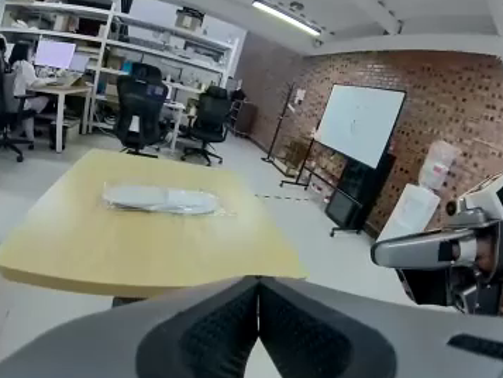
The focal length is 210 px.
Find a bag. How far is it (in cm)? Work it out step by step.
Location: (165, 198)
Opposite edges: (103, 194), (217, 204)
Size in the image = √((217 - 103)² + (204 - 194)²) = 114 px
Real size ≈ 30.3 cm
Distance = focal length × real size / size in the image = 210 × 30.3 / 114 = 55.8 cm
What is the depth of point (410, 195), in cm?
186.3
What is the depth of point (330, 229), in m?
2.371
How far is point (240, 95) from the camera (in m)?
6.886
